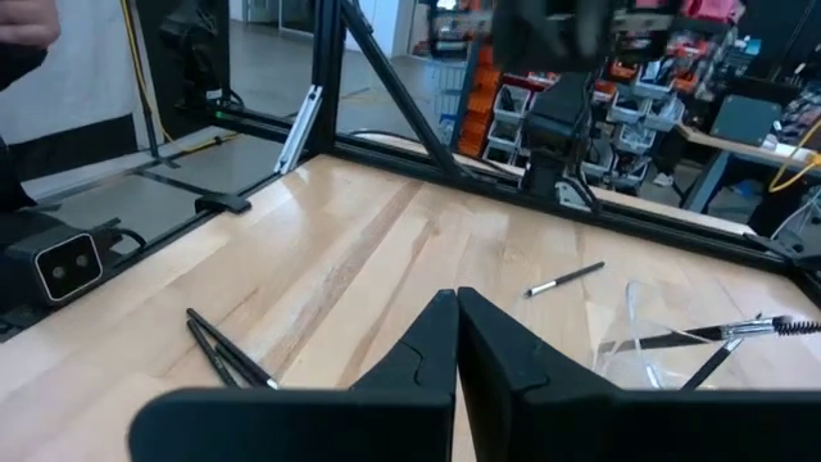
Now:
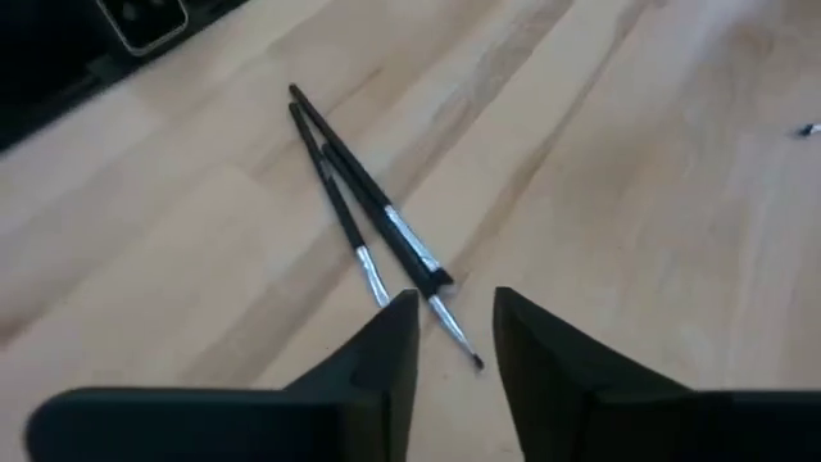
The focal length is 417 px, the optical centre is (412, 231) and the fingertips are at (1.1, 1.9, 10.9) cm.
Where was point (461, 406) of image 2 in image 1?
out of view
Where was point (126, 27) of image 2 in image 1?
[52, 284]
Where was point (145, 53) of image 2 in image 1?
[63, 301]
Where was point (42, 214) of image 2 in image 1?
out of view
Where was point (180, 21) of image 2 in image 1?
[95, 275]
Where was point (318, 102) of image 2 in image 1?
[210, 317]
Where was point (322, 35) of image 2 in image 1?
[211, 273]
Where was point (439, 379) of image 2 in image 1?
out of view
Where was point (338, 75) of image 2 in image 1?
[224, 297]
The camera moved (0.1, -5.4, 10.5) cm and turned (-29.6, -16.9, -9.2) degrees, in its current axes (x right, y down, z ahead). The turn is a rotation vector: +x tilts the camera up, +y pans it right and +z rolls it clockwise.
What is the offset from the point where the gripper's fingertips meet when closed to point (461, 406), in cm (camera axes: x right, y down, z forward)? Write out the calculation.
Same point in image 1: out of view, so can't triangulate
Estimated depth ≈ 16.9 cm
Right of the camera = (x - centre x) × depth / focal length = (461 - 412) × 16.9 / 417 = 2.0 cm
Down from the camera = (y - centre y) × depth / focal length = (406 - 231) × 16.9 / 417 = 7.1 cm
Offset = (right, down, depth) - fingertips = (2.0, 7.1, 16.9) - (1.1, 1.9, 10.9) = (0.9, 5.2, 6.0) cm
If I closed now, would that point be between the fingertips? no
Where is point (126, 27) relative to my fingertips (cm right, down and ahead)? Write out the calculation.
Same point in image 1: (52, 284)
Lens distortion: small
Without the rotation = (52, 284) rotated by (29.6, 16.9, 9.2) degrees = (219, 23)
Disparity in x = 219 - 126 = 93 px
Pixels from centre = 219 - 412 = -193 px
Depth = (focal length × move right - pixels from centre × move ahead) / disparity = (417 × 0.1 - (-193) × 10.5) / 93 = (41.7 - (-2026.5)) / 93 = 2068.2 / 93 = 22.2 cm
Right of the camera ≈ -15.4 cm
Down from the camera ≈ -11.1 cm
Offset = (right, down, depth) - fingertips = (-15.4, -11.1, 22.2) - (1.1, 1.9, 10.9) = (-16.5, -13.0, 11.3) cm
If I closed now, would that point be between the fingertips? no
